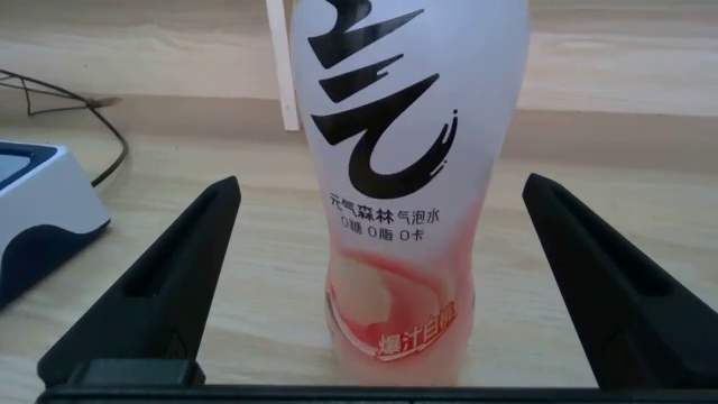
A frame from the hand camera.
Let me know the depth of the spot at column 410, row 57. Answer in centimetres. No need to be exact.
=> About 8 centimetres.
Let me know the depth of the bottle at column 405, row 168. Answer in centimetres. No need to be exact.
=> About 9 centimetres.
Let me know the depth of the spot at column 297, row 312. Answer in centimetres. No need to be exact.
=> About 20 centimetres.
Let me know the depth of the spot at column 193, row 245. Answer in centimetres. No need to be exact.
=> About 9 centimetres.
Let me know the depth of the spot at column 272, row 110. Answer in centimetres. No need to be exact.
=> About 46 centimetres.
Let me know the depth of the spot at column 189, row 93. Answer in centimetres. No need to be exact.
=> About 53 centimetres.
